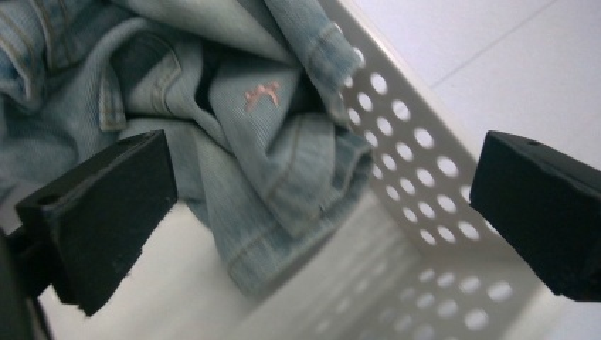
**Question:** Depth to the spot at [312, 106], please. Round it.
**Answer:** 6 inches.

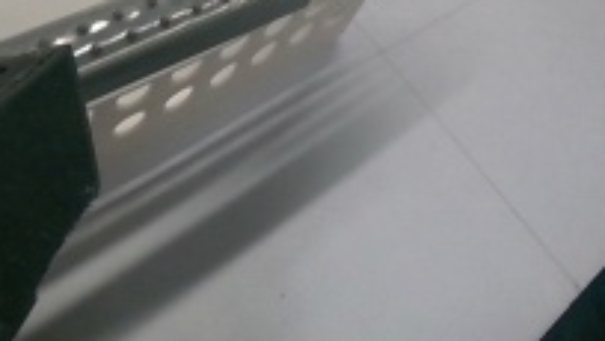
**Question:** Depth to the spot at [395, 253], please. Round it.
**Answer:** 8 inches.

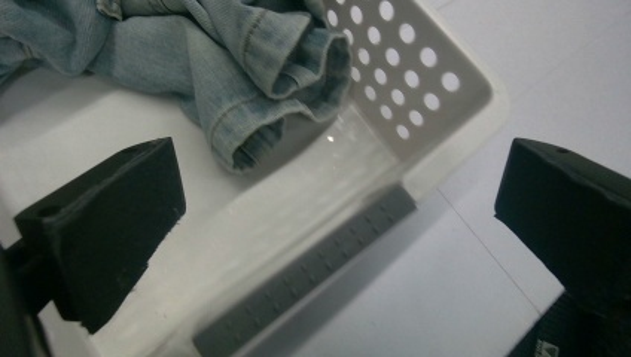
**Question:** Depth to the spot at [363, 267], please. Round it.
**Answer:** 7 inches.

